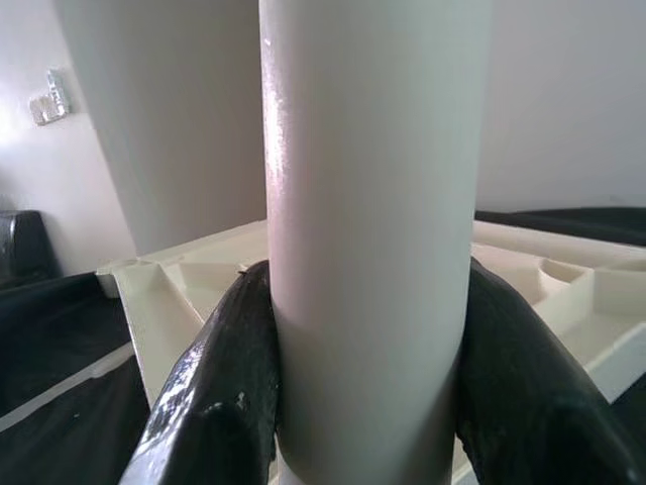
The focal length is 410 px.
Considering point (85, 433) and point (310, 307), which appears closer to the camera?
point (310, 307)

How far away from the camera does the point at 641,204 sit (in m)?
0.411

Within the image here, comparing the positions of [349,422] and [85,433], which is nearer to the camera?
[349,422]

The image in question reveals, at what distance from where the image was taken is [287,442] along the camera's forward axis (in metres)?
0.075

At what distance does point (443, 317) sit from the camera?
6.4cm

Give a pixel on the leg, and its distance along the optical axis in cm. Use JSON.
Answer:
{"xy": [368, 202], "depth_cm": 5.9}

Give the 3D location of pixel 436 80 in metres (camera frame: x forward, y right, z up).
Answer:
(0.057, 0.016, 0.022)

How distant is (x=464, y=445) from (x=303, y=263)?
0.041 m

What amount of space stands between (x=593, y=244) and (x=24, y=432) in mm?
440

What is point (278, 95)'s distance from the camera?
0.209 ft

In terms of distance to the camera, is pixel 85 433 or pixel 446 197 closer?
pixel 446 197

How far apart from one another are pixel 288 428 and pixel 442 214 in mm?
47

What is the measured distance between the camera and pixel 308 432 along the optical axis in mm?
70

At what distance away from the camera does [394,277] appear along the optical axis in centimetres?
6.1

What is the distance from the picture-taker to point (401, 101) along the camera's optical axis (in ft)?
0.186

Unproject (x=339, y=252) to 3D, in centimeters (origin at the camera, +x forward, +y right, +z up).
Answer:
(6.1, 0.2, -0.2)

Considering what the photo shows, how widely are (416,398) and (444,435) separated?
0.011 metres

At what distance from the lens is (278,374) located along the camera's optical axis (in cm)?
7.0
